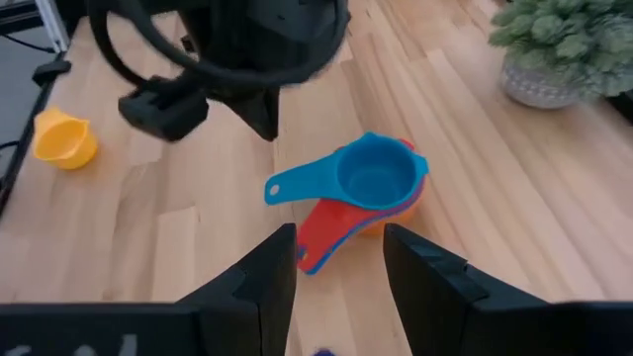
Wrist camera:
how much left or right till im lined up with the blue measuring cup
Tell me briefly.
0.04 meters right, more or less.
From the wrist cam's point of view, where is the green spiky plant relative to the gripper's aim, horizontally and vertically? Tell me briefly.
Slide 0.21 meters right and 0.08 meters up.
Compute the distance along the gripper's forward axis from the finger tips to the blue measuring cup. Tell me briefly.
It's 0.19 meters.
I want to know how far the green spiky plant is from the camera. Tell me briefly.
It's about 0.28 meters away.
